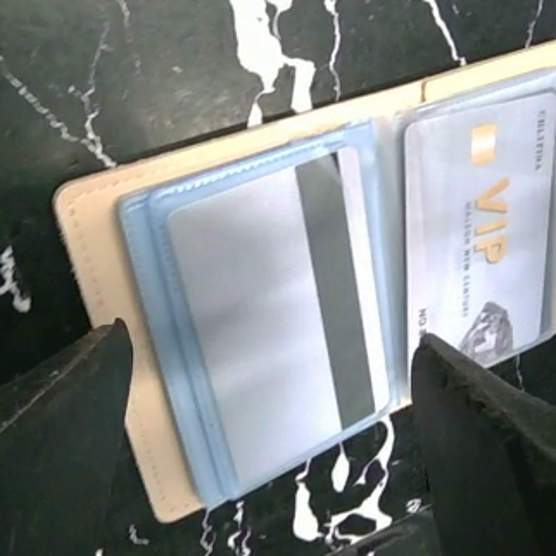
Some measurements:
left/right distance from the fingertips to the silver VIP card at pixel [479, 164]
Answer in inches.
Right by 2.3 in.
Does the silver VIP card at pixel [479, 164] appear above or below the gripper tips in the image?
Above.
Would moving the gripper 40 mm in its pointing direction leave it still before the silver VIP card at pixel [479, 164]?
Yes.
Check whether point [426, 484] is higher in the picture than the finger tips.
No.
